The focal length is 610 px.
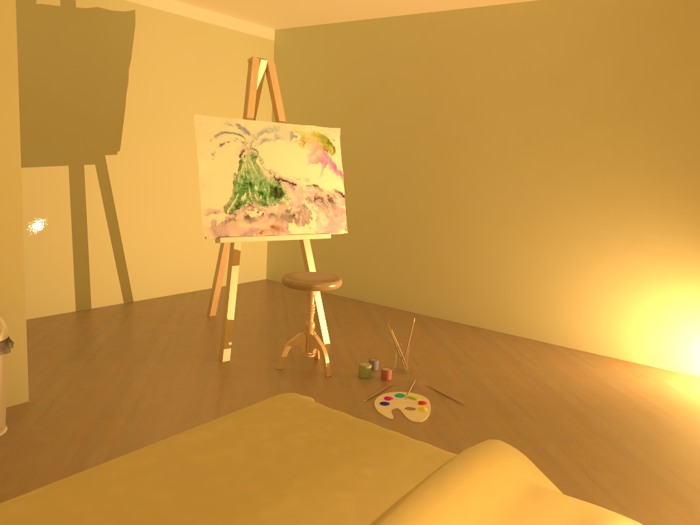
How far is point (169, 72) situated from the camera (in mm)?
4877

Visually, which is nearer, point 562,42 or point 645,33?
point 645,33

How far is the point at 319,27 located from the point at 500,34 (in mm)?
1735

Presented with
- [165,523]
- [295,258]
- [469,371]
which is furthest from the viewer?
[295,258]

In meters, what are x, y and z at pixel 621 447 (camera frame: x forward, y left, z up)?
(2.79, -1.25, -0.85)

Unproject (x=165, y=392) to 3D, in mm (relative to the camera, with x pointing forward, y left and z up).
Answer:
(3123, 949, -667)

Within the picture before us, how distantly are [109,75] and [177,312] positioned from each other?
1.83 metres

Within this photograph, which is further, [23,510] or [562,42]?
[562,42]

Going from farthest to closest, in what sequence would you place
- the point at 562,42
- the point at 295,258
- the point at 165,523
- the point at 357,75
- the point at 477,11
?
1. the point at 295,258
2. the point at 357,75
3. the point at 477,11
4. the point at 562,42
5. the point at 165,523

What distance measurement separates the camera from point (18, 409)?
2818mm

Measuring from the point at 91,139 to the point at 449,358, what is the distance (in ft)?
9.85

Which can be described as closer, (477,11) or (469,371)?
(469,371)

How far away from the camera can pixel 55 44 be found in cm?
413

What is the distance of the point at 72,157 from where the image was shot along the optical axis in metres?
4.34

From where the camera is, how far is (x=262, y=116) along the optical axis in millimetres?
5746

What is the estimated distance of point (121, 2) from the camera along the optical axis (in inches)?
176

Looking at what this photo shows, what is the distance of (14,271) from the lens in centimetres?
278

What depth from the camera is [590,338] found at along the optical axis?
167 inches

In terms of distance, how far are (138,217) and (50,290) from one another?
0.88m

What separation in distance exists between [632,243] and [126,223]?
146 inches

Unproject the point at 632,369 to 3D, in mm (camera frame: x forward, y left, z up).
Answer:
(3926, -1831, -693)

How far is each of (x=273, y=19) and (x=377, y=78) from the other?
1.10m

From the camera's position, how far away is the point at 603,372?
151 inches
